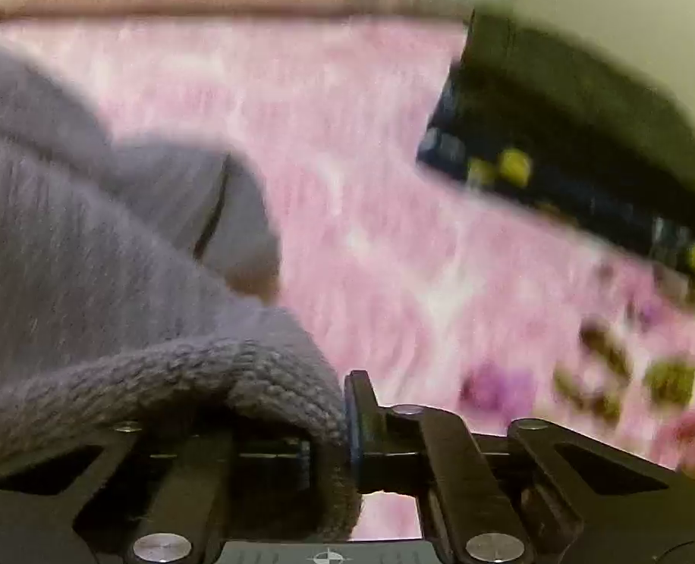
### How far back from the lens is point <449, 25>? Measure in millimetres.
Its depth is about 891 millimetres.

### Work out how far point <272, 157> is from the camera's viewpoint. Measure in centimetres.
The depth is 47 centimetres.

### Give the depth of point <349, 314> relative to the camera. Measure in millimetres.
That's 354 millimetres.

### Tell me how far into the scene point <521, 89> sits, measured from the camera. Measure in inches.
Maybe 18 inches.

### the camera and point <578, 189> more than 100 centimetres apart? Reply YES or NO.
NO

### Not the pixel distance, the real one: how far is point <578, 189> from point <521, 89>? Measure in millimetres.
~105 millimetres

